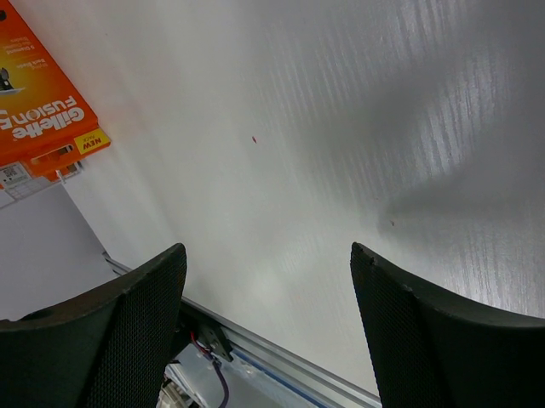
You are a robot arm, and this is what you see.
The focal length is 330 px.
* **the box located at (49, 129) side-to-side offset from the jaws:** Left by 19.0 centimeters.
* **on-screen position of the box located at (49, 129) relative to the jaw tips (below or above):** Above.
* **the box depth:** 28.7 centimeters.
